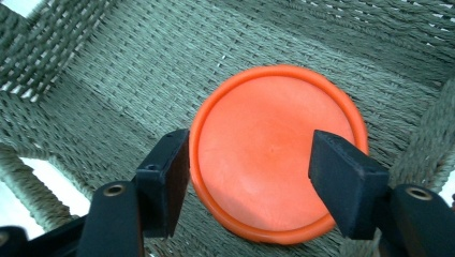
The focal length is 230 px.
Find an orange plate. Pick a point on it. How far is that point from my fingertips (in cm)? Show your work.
Where the fingertips would meet: pixel (245, 142), depth ≈ 11.2 cm
Orange plate: pixel (277, 102), depth ≈ 20.5 cm
Forward = object depth - fingertip depth = 20.5 - 11.2 = 9.3 cm
Right of the fingertips ≈ 3.5 cm
Down from the fingertips ≈ -3.0 cm
Total distance = √(forward² + right² + down²) = √(9.3² + 3.5² + (-3.0)²) = 10.4 cm
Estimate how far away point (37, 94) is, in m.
0.292
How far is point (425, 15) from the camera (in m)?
0.175
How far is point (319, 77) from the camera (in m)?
0.195
